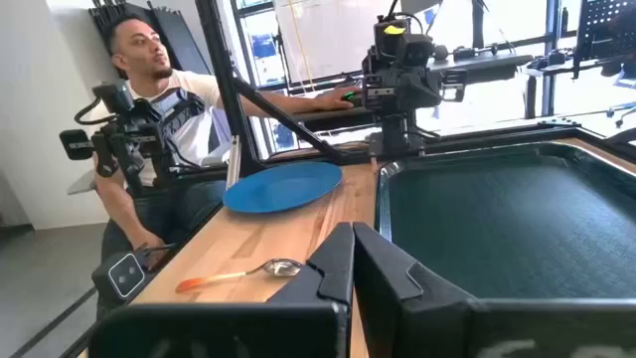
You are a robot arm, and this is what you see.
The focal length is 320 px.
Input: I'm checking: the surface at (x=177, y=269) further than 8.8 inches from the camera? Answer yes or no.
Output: yes
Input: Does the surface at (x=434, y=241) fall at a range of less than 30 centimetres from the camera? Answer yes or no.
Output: no
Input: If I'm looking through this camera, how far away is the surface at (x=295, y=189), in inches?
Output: 26.3 inches
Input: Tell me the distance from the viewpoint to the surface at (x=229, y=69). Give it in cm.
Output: 69.2 centimetres
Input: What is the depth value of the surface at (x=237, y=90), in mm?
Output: 715 millimetres
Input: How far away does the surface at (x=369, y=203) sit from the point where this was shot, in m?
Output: 0.553 metres
